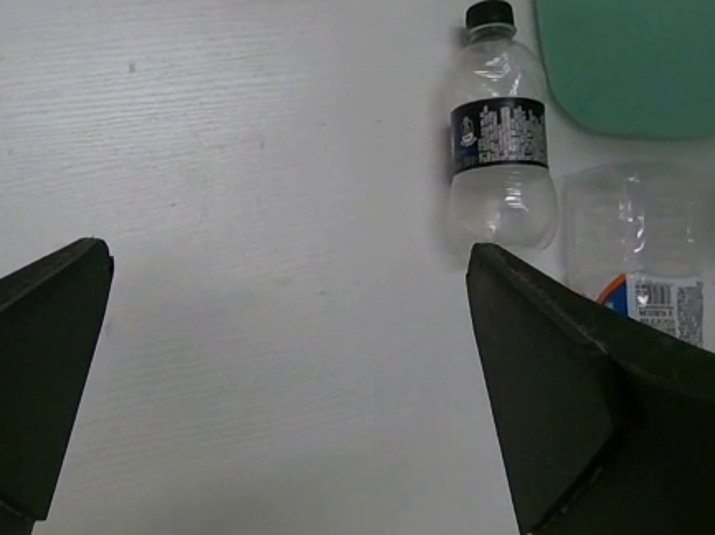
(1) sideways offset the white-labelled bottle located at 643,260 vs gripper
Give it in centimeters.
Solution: right 23.1 centimeters
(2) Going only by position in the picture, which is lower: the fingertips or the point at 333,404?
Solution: the point at 333,404
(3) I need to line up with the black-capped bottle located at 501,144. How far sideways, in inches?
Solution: right 4.5 inches
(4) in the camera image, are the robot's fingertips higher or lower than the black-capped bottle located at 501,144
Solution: lower
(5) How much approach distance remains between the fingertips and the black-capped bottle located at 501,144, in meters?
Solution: roughly 0.172 meters
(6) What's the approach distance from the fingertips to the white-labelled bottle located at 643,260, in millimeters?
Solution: roughly 156 millimeters
